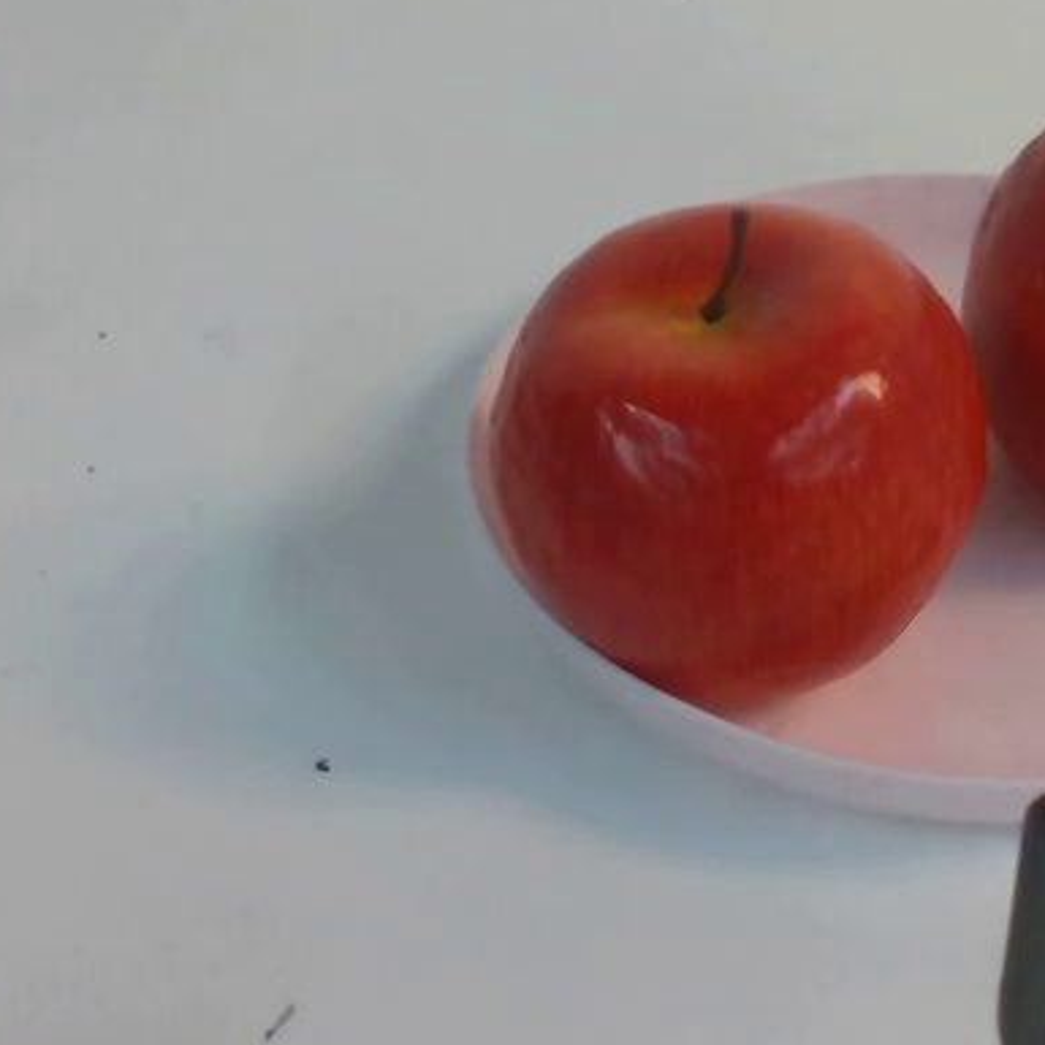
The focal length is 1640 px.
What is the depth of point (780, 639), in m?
0.252
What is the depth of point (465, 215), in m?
0.422
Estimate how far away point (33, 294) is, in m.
0.409
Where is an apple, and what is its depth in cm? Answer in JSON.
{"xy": [736, 441], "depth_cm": 23.7}
